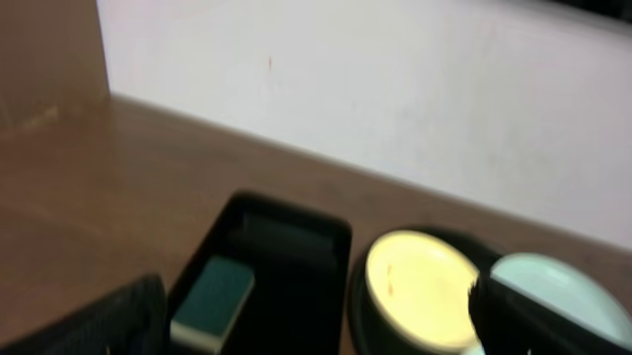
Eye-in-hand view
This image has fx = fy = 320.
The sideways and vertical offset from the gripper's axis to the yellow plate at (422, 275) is 15.7 centimeters right and 27.3 centimeters down.
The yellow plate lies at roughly 48.3 centimeters from the camera.
